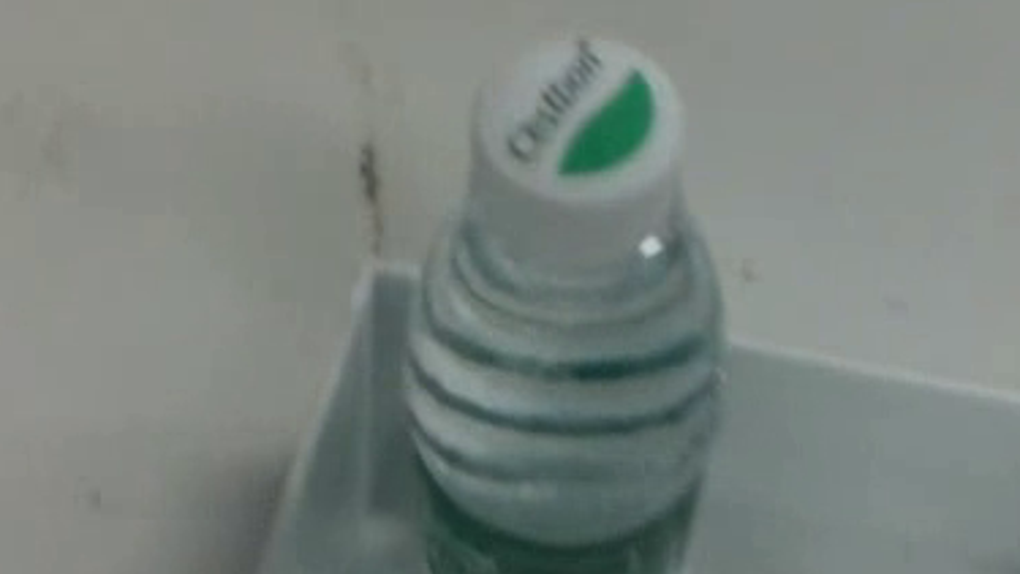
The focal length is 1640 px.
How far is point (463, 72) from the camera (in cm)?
48.4
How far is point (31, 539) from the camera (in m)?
0.417
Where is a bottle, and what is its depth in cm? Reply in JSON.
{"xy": [569, 316], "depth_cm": 26.7}
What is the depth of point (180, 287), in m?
0.451
